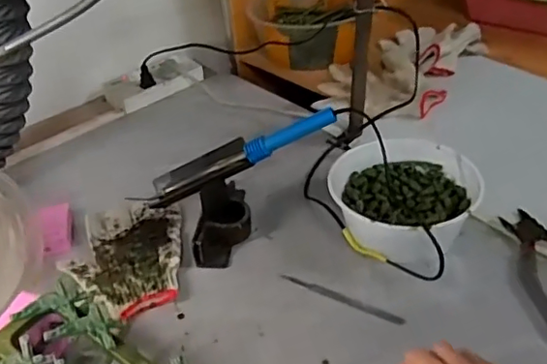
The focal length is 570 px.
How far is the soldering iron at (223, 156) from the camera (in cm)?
66.1
